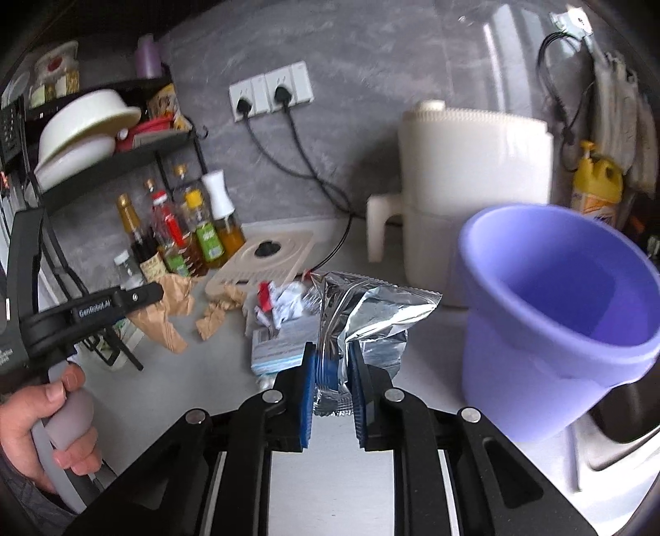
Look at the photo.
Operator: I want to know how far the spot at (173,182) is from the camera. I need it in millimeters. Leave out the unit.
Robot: 548
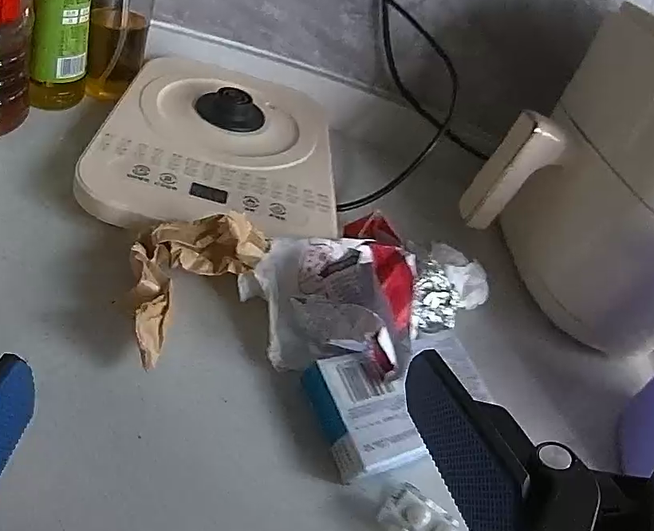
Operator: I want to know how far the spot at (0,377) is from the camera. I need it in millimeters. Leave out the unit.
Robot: 84
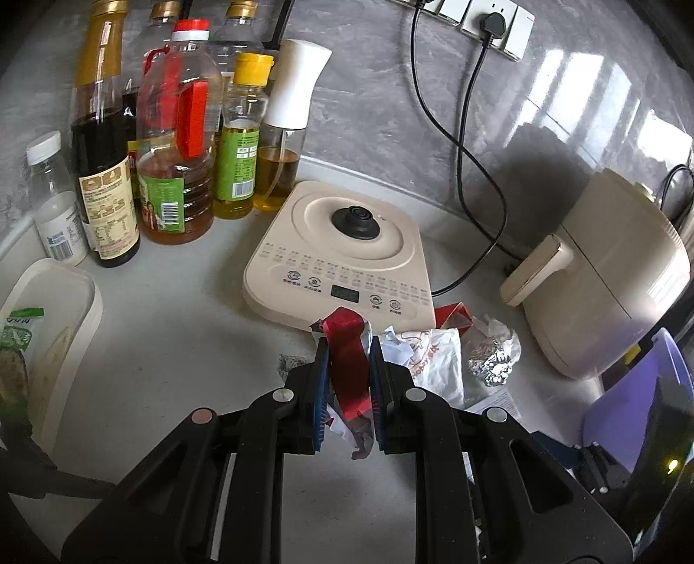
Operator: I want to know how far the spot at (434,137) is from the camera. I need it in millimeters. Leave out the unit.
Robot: 303
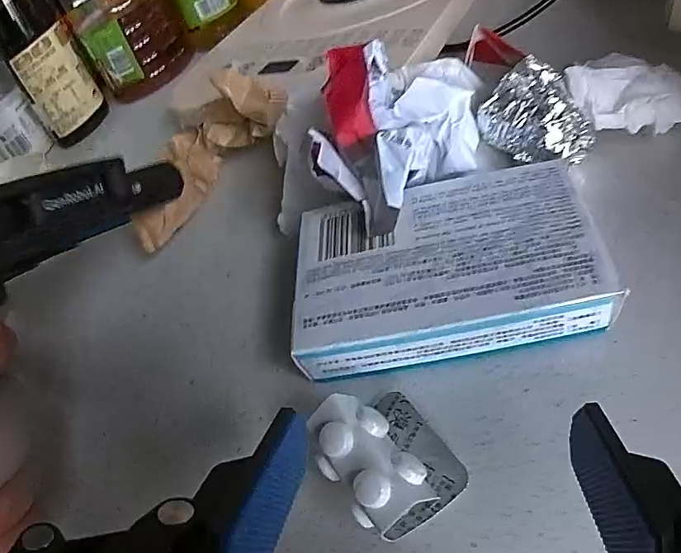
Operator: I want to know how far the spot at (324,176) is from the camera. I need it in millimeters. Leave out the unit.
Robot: 174
